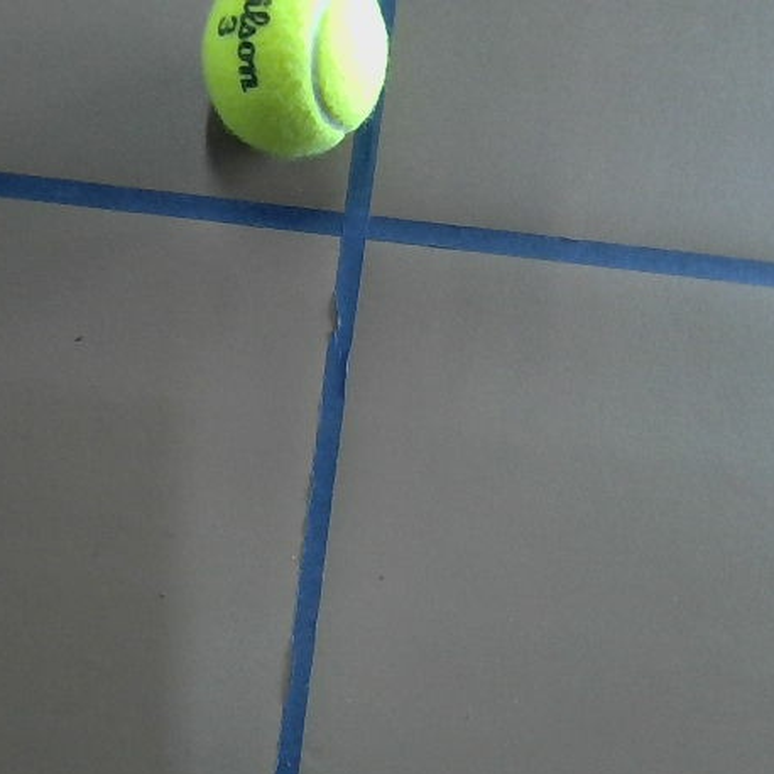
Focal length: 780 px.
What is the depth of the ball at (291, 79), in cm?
27.1
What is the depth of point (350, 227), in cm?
32.3
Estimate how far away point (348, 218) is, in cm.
32.3
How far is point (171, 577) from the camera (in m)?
0.336
